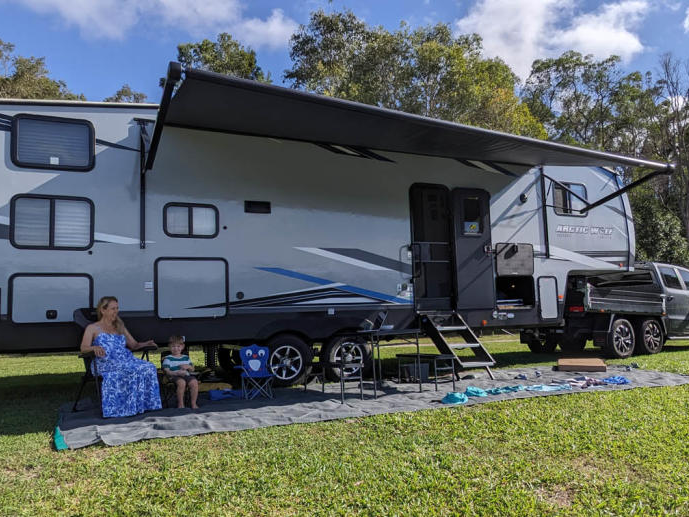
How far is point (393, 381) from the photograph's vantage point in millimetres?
7399

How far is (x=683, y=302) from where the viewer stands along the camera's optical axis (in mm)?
10651

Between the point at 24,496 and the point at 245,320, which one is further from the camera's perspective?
the point at 245,320

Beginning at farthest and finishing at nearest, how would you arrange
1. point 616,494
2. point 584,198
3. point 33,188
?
1. point 584,198
2. point 33,188
3. point 616,494

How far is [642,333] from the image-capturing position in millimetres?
9923

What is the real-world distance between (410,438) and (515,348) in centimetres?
899

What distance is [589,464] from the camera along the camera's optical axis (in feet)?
12.0

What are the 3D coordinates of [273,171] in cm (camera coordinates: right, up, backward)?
(-86, 105, -685)

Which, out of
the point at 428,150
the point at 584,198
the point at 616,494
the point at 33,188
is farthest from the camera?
the point at 584,198

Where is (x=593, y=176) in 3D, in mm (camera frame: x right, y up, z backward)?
(4145, 1367, -9556)

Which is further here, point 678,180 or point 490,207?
point 678,180

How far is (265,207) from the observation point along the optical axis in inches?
267

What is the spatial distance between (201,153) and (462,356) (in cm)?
642

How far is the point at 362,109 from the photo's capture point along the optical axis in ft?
18.6

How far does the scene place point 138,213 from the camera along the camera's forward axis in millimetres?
6096

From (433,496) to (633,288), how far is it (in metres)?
8.24

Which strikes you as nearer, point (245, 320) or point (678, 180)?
point (245, 320)

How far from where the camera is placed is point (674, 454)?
12.4 feet

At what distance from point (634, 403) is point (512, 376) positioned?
216 cm

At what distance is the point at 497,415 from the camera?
16.2 ft

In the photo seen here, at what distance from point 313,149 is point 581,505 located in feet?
16.8

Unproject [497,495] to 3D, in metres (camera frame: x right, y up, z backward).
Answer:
(0.84, -1.30, -3.13)

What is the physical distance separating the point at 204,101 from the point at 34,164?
6.36 ft
